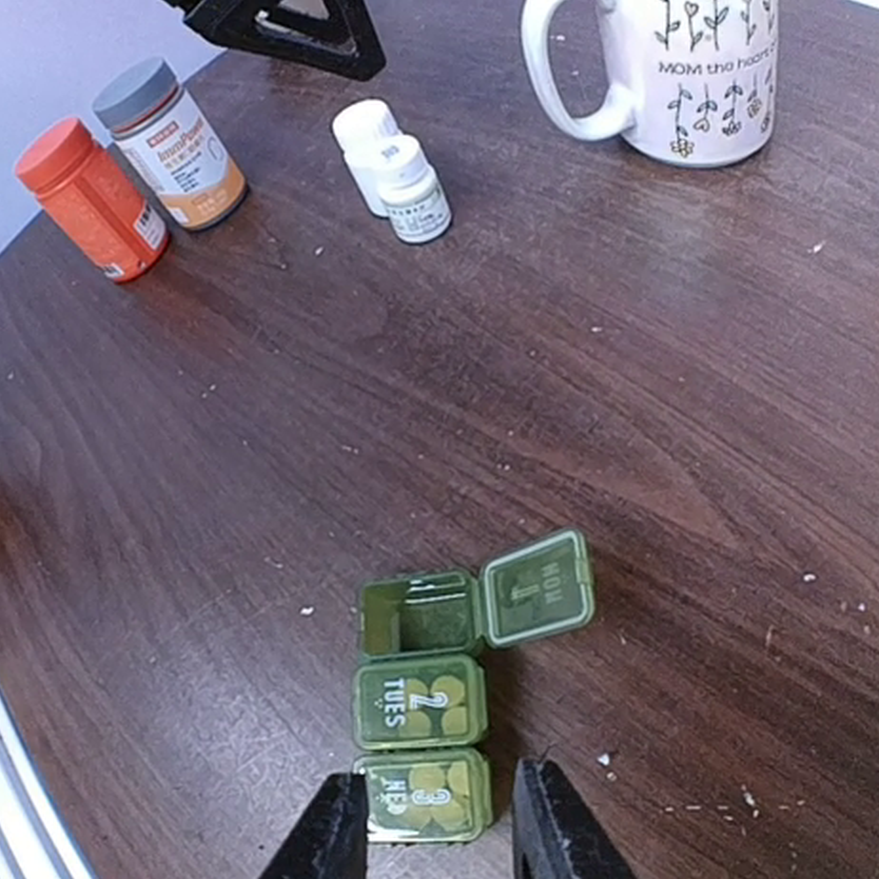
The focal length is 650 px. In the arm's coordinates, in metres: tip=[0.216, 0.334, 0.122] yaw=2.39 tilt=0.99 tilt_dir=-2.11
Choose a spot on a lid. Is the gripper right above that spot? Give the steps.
Lid: at (429, 796)
Where the gripper would land: (544, 792)
Offset right in the image ≈ -0.030 m
Offset up in the image ≈ 0.000 m
Image right, in the arm's axes = (cos(yaw), sin(yaw)) = (cos(2.39), sin(2.39)) = (-0.731, 0.683)
Image up, in the arm's axes = (-sin(yaw), cos(yaw)) = (-0.683, -0.731)
Move = offset right * image right + offset up * image up = -0.030 * (-0.731, 0.683) + 0.000 * (-0.683, -0.731) = (0.022, -0.020) m
Goal = tip + move = (0.216, 0.334) + (0.022, -0.020) = (0.238, 0.314) m
Distance to move = sqrt(0.022^2 + (-0.020)^2) = 0.030 m
Lined up (within 0.02 m)? 0.030 >= 0.02, so no
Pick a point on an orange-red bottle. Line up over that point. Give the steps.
Orange-red bottle: at (65, 168)
Where the gripper would land: (544, 792)
Offset right in the image ≈ -0.221 m
Offset up in the image ≈ 0.298 m
Image right, in the arm's axes = (cos(yaw), sin(yaw)) = (cos(2.39), sin(2.39)) = (-0.731, 0.683)
Image up, in the arm's axes = (-sin(yaw), cos(yaw)) = (-0.683, -0.731)
Move = offset right * image right + offset up * image up = -0.221 * (-0.731, 0.683) + 0.298 * (-0.683, -0.731) = (-0.042, -0.369) m
Goal = tip + move = (0.216, 0.334) + (-0.042, -0.369) = (0.174, -0.035) m
Distance to move = sqrt((-0.042)^2 + (-0.369)^2) = 0.371 m
Lined up before moving (within 0.02 m)? 0.371 >= 0.02, so no
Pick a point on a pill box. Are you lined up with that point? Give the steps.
Pill box: at (529, 594)
Where the gripper would land: (544, 792)
Offset right in the image ≈ 0.003 m
Offset up in the image ≈ 0.058 m
Image right, in the arm's axes = (cos(yaw), sin(yaw)) = (cos(2.39), sin(2.39)) = (-0.731, 0.683)
Image up, in the arm's axes = (-sin(yaw), cos(yaw)) = (-0.683, -0.731)
Move = offset right * image right + offset up * image up = 0.003 * (-0.731, 0.683) + 0.058 * (-0.683, -0.731) = (-0.042, -0.040) m
Goal = tip + move = (0.216, 0.334) + (-0.042, -0.040) = (0.174, 0.294) m
Distance to move = sqrt((-0.042)^2 + (-0.040)^2) = 0.058 m
Lined up (within 0.02 m)? 0.058 >= 0.02, so no
